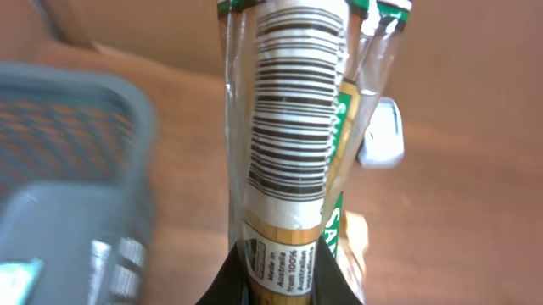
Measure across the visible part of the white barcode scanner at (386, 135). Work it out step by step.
True size ≈ 14.3 cm
Edges: (376, 168), (396, 108)
Apparent size = √((396 - 376)² + (168 - 108)²) = 63 px
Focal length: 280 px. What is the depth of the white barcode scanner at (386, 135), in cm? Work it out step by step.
Depth = focal length × true size / apparent size = 280 × 14.3 / 63 = 63.6 cm
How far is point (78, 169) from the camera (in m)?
0.49
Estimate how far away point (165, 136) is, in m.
0.58
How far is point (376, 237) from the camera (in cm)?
56.1
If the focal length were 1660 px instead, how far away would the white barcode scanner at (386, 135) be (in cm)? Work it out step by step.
Depth = focal length × true size / apparent size = 1660 × 14.3 / 63 = 376.8 cm
